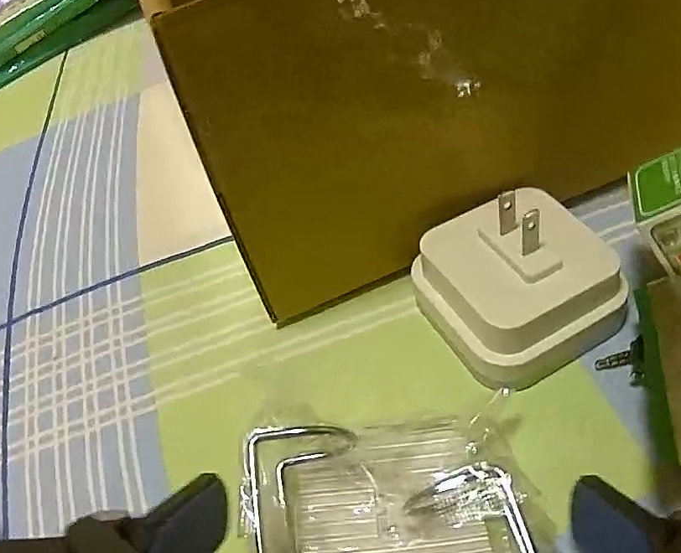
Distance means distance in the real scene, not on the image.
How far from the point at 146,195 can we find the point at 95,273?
5.2cm

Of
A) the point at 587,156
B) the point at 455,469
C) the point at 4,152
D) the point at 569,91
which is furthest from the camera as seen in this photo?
the point at 4,152

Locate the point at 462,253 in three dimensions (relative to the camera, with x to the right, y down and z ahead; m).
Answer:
(0.041, -0.008, 0.208)

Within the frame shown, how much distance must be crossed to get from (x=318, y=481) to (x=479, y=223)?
0.10 metres

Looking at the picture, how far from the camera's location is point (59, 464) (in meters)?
0.21

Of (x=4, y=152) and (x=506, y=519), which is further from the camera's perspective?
(x=4, y=152)

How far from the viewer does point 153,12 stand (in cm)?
14.7

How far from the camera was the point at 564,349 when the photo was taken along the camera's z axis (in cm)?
19.5

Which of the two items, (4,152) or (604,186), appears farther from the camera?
(4,152)

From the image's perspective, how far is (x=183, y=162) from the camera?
1.056 ft

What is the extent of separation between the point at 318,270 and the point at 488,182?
0.227 feet

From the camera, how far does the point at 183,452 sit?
8.16 inches

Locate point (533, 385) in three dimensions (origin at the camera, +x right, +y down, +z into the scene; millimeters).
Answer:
(64, 36, 199)

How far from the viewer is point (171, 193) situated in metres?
0.31

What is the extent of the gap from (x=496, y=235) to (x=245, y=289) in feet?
0.34

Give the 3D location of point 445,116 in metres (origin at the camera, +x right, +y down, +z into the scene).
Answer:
(0.033, -0.052, 0.194)

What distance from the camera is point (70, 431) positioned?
222 millimetres

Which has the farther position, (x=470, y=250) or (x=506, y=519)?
(x=470, y=250)

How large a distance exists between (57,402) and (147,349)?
44 mm

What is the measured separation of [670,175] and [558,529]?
0.385 feet

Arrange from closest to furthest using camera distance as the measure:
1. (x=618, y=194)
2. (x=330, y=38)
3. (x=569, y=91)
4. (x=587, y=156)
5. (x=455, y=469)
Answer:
(x=330, y=38)
(x=455, y=469)
(x=569, y=91)
(x=587, y=156)
(x=618, y=194)

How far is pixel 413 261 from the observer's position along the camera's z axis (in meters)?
0.24

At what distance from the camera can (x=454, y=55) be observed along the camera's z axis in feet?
0.58
